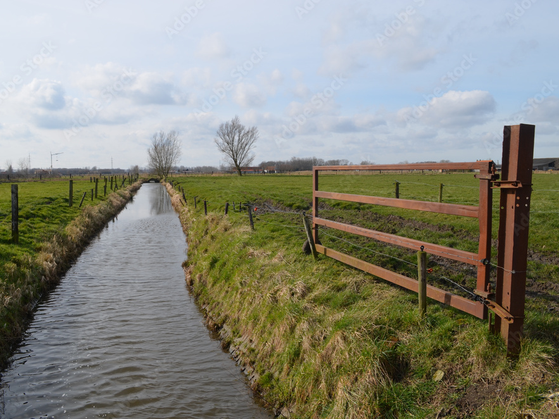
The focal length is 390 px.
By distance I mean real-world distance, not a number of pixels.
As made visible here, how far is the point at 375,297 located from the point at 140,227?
18859mm

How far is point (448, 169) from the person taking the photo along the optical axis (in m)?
5.09

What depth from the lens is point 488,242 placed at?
446 centimetres

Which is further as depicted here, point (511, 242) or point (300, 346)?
point (300, 346)

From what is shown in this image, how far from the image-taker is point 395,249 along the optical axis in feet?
30.4

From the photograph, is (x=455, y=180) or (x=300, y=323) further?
(x=455, y=180)

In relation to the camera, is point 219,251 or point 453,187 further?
point 453,187

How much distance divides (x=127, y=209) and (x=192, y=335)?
25.8 meters

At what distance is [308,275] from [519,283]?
395cm

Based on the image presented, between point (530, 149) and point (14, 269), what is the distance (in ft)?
35.2

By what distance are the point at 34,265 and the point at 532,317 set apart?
11612 millimetres

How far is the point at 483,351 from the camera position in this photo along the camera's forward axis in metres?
4.23

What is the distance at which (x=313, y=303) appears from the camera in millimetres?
6518

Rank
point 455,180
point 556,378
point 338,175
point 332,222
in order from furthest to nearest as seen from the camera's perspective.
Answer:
point 338,175 → point 455,180 → point 332,222 → point 556,378

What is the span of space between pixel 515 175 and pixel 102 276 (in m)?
12.0

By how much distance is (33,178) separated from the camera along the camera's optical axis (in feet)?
216

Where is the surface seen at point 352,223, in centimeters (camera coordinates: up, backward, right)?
(-44, -1273, 235)

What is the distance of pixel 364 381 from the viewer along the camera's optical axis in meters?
4.52

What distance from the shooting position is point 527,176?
4.13 m

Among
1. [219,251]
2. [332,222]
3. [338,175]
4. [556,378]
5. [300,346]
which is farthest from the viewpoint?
[338,175]

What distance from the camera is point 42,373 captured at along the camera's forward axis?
685 centimetres

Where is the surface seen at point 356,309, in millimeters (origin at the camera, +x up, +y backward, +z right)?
(-1464, -5818, 1130)

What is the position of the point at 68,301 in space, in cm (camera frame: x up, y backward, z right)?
(-246, -1032, -564)
